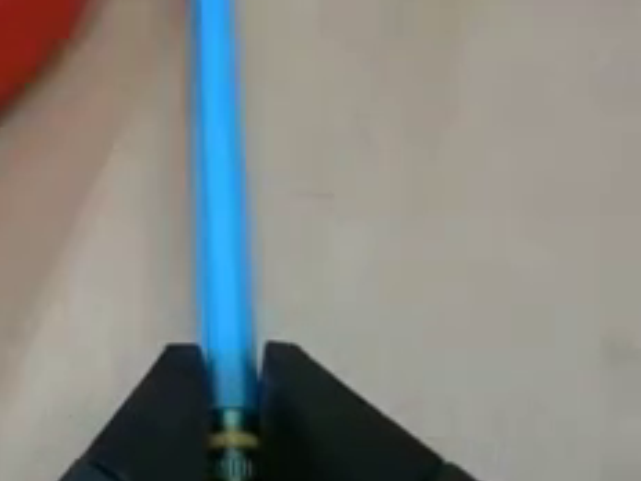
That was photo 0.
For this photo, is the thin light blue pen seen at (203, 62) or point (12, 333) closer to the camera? Point (12, 333).
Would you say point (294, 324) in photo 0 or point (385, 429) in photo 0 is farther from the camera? Point (294, 324) in photo 0.
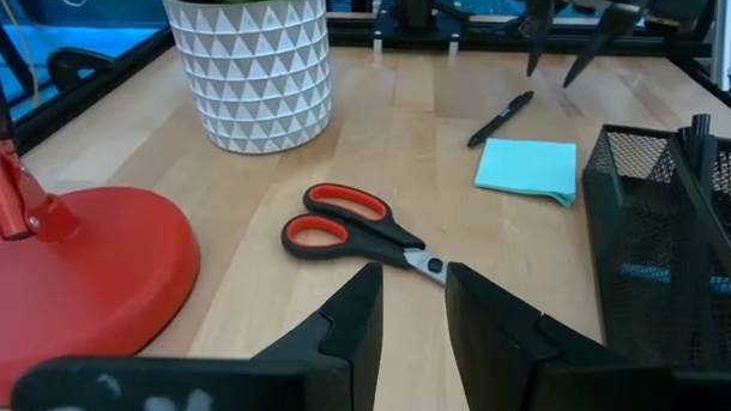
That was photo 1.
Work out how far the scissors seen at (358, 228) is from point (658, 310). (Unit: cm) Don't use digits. Seventeen centimetres.
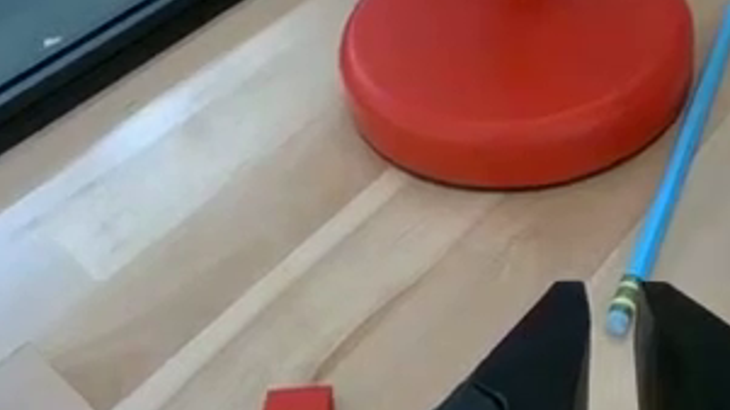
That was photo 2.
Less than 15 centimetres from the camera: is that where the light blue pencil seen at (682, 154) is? No.
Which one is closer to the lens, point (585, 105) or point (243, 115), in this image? Point (585, 105).
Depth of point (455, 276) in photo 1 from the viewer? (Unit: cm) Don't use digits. Nine centimetres.
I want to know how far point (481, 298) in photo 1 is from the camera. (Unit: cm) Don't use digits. Eight centimetres.
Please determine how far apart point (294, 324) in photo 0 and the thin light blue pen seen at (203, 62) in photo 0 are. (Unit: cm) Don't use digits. Five centimetres.
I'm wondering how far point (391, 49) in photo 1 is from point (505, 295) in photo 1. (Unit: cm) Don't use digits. Fifty-three centimetres.
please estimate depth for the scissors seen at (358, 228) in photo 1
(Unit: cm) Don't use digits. Twenty-seven centimetres.
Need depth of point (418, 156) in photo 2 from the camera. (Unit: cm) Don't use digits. Twenty-nine centimetres.
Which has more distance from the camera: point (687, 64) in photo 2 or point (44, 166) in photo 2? Point (44, 166) in photo 2.
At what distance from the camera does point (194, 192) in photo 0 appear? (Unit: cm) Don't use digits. Thirteen centimetres.
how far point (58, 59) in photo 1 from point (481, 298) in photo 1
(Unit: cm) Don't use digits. Fifty-eight centimetres.
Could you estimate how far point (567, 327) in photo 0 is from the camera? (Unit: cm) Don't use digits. Twelve centimetres.
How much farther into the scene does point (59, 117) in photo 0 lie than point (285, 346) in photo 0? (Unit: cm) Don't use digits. Three centimetres.
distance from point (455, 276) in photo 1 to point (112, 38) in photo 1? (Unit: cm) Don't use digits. Three hundred sixty-three centimetres.
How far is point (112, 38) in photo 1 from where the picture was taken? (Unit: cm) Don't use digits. Two hundred ninety-one centimetres.
